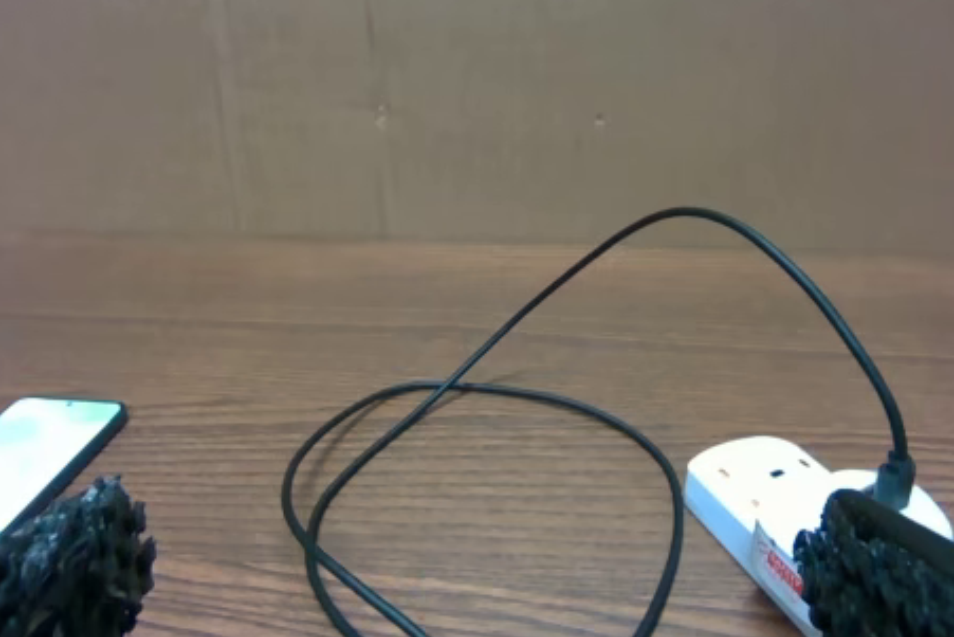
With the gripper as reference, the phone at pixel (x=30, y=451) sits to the left.
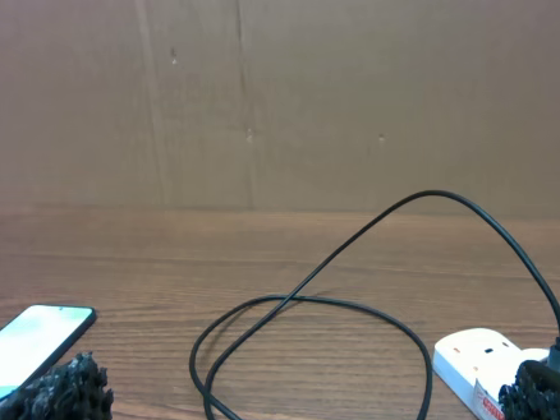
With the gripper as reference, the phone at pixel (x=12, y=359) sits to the left.
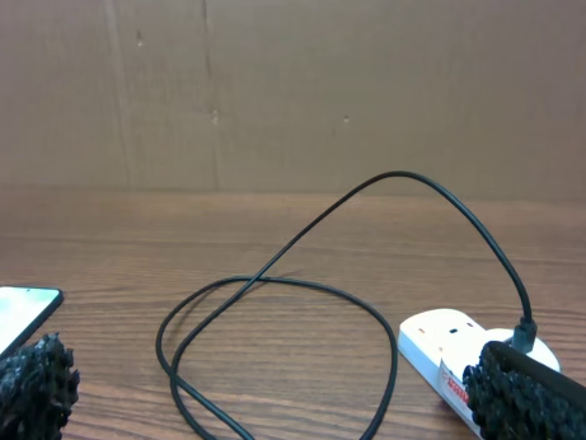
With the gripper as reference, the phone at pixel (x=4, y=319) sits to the left.
